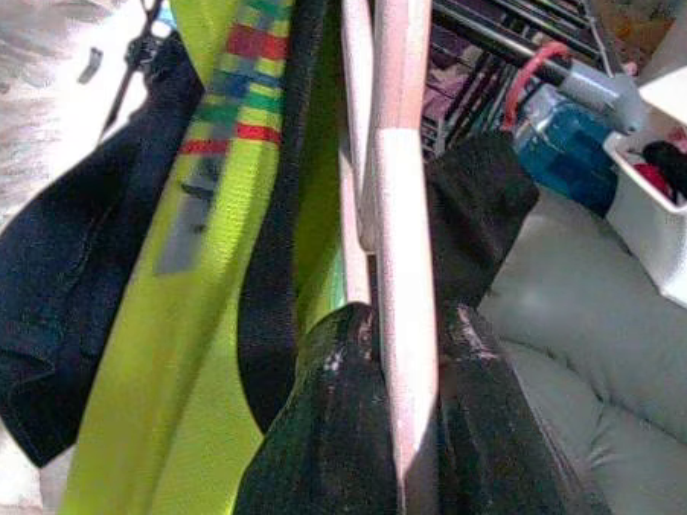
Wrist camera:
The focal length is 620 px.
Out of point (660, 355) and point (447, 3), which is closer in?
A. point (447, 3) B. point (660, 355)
A.
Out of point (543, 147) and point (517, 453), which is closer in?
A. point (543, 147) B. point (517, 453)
B.
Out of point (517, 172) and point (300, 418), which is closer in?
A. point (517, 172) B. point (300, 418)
B.
